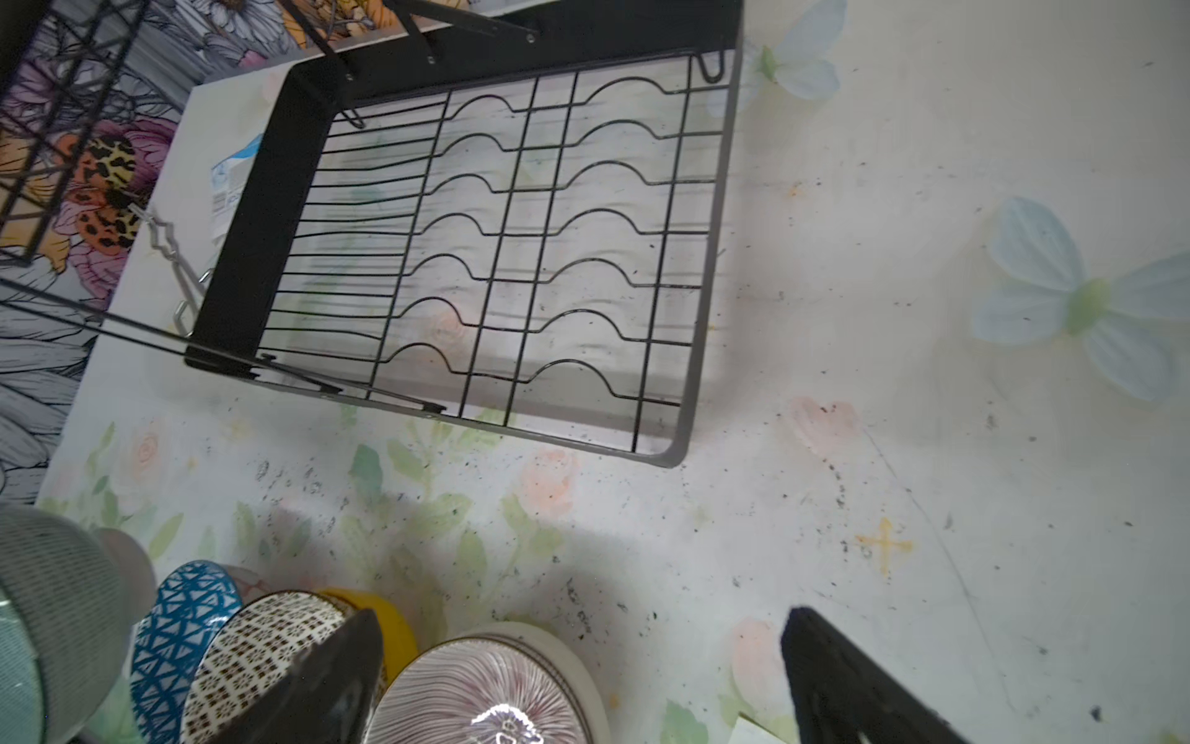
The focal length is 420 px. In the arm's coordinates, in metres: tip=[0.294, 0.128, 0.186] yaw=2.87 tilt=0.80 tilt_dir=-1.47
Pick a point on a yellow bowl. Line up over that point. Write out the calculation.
Yellow bowl: at (392, 621)
Going straight down, the gripper lands at: (680, 556)
Offset right in the image ≈ -0.172 m
Offset up in the image ≈ -0.035 m
Image right, in the arm's axes = (cos(yaw), sin(yaw)) = (cos(2.87), sin(2.87)) = (-0.963, 0.268)
Image up, in the arm's axes = (-sin(yaw), cos(yaw)) = (-0.268, -0.963)
Move = offset right × image right + offset up × image up = -0.172 × (-0.963, 0.268) + (-0.035) × (-0.268, -0.963) = (0.175, -0.012) m
Target = tip + move = (0.294, 0.128) + (0.175, -0.012) = (0.469, 0.116) m
Distance to move = √(0.175² + (-0.012)²) = 0.175 m
Lined up before moving (within 0.02 m)? 0.175 ≥ 0.02, so no
